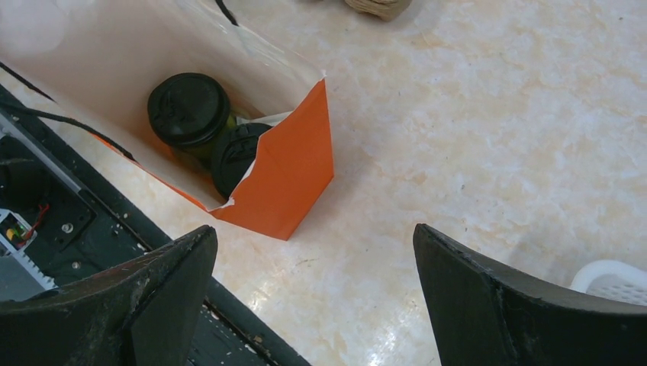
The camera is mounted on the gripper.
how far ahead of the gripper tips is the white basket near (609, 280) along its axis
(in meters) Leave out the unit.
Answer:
0.053
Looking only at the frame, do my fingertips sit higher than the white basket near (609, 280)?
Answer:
yes
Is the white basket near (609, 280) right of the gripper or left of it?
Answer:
right
